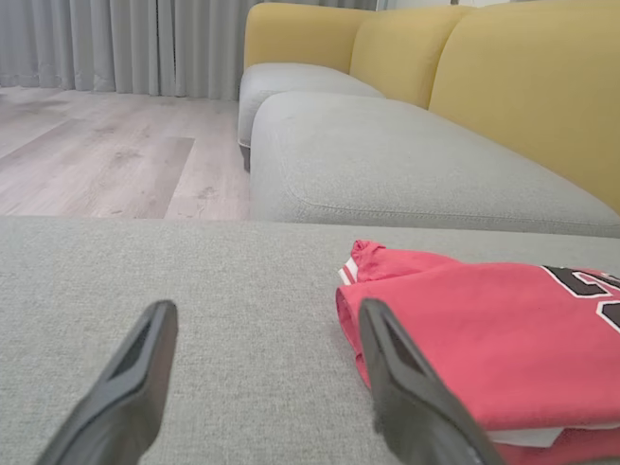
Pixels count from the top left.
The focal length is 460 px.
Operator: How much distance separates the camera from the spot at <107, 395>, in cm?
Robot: It's roughly 7.0 centimetres from the lens.
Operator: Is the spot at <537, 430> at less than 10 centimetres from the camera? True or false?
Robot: false
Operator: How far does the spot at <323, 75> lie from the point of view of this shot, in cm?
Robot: Depth: 215.0 centimetres.
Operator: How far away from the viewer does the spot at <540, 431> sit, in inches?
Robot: Approximately 8.1 inches.
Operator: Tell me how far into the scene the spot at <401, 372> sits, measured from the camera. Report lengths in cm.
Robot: 8.0 centimetres.
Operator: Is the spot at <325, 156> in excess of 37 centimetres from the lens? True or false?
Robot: true
